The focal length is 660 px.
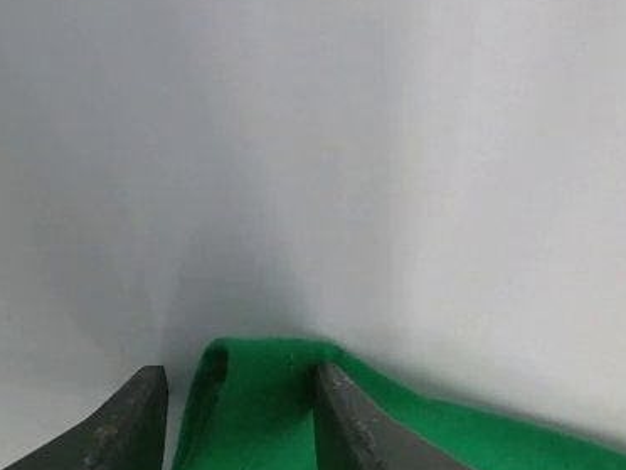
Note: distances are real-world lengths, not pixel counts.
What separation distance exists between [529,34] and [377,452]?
0.100m

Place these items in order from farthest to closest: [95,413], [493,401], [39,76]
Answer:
[493,401]
[39,76]
[95,413]

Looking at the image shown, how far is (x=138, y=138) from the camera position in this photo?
0.146 meters

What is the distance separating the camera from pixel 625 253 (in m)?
0.163

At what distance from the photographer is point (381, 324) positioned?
160 mm

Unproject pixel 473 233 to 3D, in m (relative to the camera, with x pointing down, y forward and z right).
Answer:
(0.000, 0.158, 0.037)

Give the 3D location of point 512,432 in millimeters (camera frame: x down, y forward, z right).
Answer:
(49, 166, 49)

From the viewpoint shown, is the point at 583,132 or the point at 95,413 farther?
the point at 583,132

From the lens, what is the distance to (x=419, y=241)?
0.157 meters

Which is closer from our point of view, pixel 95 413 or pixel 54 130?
pixel 95 413

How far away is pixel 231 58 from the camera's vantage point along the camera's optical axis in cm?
14.5

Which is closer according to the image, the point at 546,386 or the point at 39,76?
the point at 39,76

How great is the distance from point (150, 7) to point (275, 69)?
29 mm

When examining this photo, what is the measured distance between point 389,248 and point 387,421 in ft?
0.184

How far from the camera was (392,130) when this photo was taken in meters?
0.152

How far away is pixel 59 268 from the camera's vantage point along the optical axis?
0.150 metres

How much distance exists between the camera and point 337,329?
159 millimetres

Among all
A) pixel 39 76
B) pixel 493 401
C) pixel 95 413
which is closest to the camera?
pixel 95 413

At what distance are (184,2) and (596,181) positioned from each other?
0.327 feet

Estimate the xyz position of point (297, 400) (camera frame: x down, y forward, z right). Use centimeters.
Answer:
(3.9, 15.5, -0.4)

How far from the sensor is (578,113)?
0.155m

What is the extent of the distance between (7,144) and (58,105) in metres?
0.014

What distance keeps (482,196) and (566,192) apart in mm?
19
